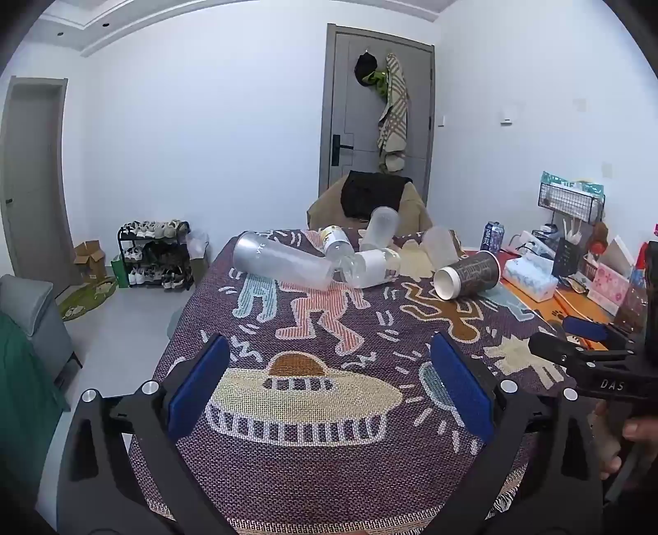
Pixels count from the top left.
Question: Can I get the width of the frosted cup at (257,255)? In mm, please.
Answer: About 68 mm.

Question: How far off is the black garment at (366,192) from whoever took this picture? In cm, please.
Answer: About 115.6 cm.

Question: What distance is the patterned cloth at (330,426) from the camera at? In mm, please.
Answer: About 220 mm.

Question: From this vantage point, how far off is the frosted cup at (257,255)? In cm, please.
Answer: About 46.5 cm.

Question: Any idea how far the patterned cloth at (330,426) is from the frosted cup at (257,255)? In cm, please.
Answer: About 33.4 cm.

